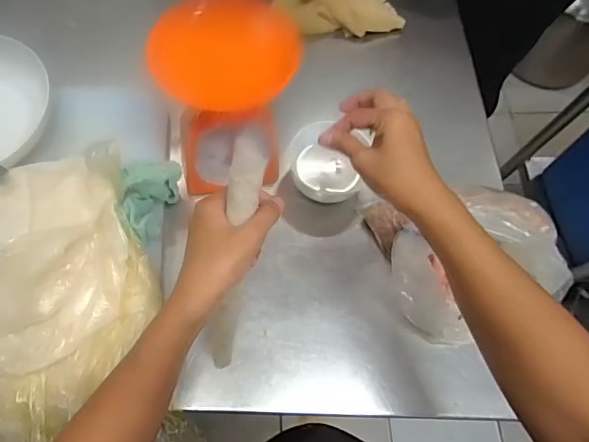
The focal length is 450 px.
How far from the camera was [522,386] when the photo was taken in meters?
0.356

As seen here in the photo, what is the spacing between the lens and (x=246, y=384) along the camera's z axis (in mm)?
490

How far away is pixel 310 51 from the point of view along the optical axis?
0.723m

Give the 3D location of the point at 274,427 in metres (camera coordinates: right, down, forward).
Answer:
(-0.028, 0.259, 0.556)

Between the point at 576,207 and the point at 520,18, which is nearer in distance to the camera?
the point at 520,18

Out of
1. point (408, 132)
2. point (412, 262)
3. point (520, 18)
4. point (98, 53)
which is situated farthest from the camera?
point (520, 18)

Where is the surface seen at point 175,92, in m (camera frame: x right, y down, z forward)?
(-0.123, -0.131, 0.449)

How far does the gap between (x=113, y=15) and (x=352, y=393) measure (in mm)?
687

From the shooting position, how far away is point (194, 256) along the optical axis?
0.339 metres

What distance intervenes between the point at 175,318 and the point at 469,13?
96.6 cm

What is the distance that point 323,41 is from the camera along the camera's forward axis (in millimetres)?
721

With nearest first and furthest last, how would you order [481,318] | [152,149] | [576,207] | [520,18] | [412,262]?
[481,318] < [412,262] < [152,149] < [520,18] < [576,207]

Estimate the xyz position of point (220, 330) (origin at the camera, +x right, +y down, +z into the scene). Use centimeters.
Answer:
(-8.7, 12.5, 49.9)

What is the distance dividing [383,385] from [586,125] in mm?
1076

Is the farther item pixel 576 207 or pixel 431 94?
pixel 576 207

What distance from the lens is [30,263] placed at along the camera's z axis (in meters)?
0.418

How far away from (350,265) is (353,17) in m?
0.379

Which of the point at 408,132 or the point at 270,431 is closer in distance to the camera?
the point at 408,132

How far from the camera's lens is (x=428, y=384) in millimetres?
526

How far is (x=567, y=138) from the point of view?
134.1cm

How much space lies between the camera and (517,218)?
519 mm

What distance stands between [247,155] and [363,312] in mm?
295

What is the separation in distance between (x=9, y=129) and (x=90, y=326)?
31.9 cm
